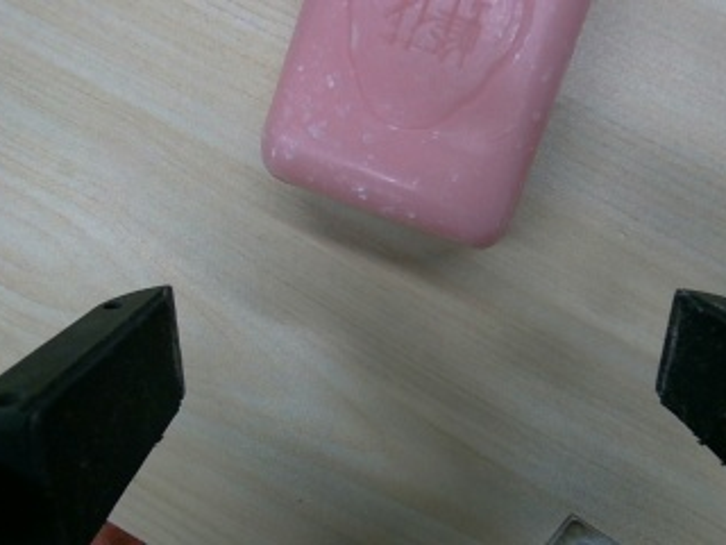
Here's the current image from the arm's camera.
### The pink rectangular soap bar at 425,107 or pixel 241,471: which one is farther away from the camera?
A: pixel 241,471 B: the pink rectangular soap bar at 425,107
A

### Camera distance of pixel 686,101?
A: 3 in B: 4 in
B

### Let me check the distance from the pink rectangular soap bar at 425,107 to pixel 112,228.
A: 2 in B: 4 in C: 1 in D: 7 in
B

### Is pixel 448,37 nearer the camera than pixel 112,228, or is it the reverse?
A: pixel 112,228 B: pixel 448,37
B

